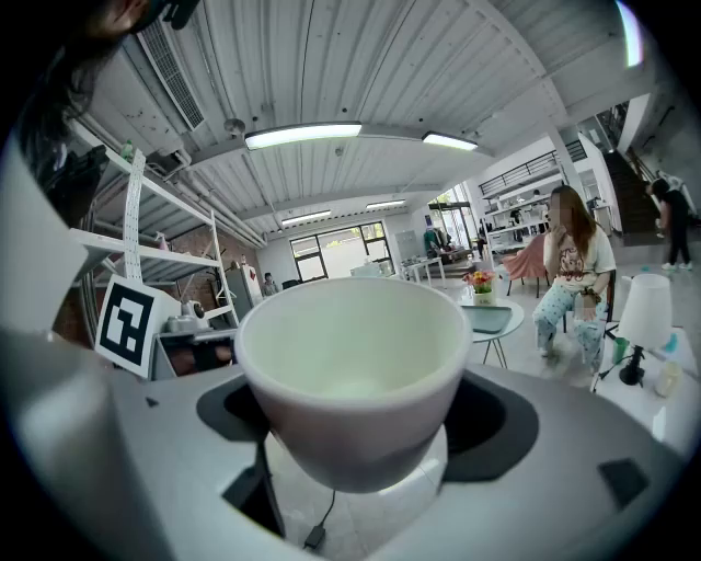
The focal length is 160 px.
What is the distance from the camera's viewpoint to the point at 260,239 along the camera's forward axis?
3979 mm

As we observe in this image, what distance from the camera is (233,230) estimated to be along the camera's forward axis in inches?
115.90

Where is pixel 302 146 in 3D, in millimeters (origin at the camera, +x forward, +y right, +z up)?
(1881, -721, 1837)

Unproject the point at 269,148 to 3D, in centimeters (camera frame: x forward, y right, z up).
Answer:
(171.1, -112.0, 172.1)

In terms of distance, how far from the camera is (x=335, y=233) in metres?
4.98

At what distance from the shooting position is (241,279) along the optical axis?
2.02 m

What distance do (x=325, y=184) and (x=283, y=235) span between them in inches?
89.31

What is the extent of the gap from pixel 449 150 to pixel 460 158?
594 millimetres

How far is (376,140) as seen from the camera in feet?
6.98

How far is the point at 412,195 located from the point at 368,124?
348.9cm

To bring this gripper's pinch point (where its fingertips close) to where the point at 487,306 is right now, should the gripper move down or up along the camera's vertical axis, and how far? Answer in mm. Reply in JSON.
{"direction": "down", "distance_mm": 86}

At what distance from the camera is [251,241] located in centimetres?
393.9

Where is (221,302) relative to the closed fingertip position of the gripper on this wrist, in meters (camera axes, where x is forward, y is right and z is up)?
(1.403, -1.440, -0.211)

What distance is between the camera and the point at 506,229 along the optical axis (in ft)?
8.55

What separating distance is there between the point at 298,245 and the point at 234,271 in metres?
2.88

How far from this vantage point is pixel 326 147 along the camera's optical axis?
80.39 inches

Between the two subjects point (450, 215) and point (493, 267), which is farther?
point (450, 215)

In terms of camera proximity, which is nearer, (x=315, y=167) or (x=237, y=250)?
(x=315, y=167)

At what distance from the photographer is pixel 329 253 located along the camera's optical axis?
4945mm

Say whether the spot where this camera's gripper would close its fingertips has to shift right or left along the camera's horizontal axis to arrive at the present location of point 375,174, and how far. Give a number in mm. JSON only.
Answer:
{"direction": "right", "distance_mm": 441}

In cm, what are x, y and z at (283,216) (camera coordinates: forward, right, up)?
(392.2, -184.6, 160.5)

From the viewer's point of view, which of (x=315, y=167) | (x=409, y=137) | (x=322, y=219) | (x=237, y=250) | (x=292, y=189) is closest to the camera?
(x=409, y=137)

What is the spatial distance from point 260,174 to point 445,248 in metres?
5.81

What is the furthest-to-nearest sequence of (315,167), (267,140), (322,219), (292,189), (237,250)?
(322,219)
(237,250)
(292,189)
(315,167)
(267,140)

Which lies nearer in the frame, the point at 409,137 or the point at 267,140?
the point at 267,140

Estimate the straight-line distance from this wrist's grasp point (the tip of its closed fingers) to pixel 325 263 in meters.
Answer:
4.92

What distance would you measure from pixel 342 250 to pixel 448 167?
3.69 meters
